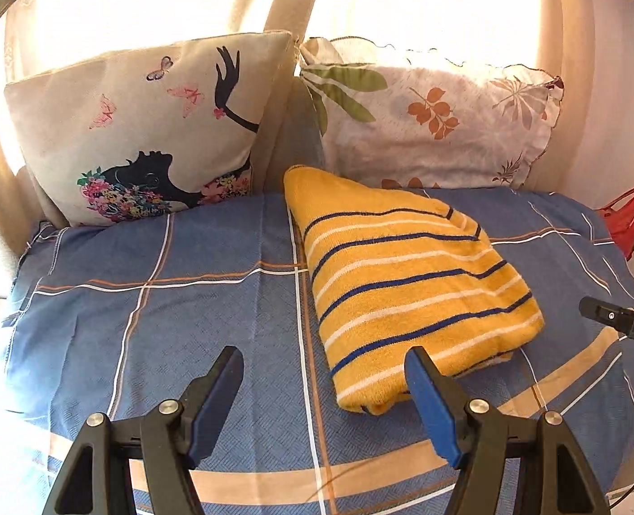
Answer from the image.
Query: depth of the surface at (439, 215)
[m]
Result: 0.276 m.
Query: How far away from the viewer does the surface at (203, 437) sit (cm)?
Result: 6.4 cm.
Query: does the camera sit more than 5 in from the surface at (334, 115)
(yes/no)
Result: Yes.
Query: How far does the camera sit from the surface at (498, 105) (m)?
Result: 0.317 m.
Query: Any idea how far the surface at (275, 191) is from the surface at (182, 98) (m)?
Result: 0.255 m.
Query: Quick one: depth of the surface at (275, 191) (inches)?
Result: 18.4 in.
